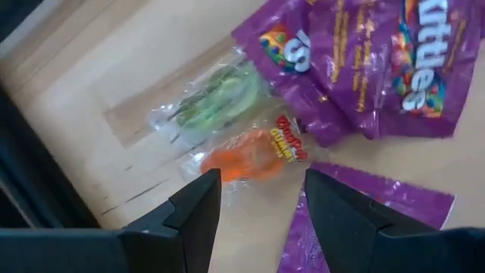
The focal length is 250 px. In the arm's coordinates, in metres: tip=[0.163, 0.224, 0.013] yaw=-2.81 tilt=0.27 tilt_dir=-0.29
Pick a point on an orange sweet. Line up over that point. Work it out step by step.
Orange sweet: at (250, 155)
Where the gripper would land: (270, 170)
Gap right in the picture ≈ -0.010 m
Gap up in the picture ≈ 0.008 m
Picture right, in the arm's axes = (cos(yaw), sin(yaw)) = (cos(-2.81), sin(-2.81)) = (-0.946, -0.326)
Picture up, in the arm's axes = (-sin(yaw), cos(yaw)) = (0.326, -0.946)
Move = gap right × picture right + gap up × picture up = -0.010 × (-0.946, -0.326) + 0.008 × (0.326, -0.946) = (0.012, -0.004) m
New position = tip + move = (0.163, 0.224) + (0.012, -0.004) = (0.175, 0.220) m
Distance to move = √(0.012² + (-0.004)²) = 0.013 m
Lined up before the move (within 0.02 m)? 0.013 < 0.02, so yes
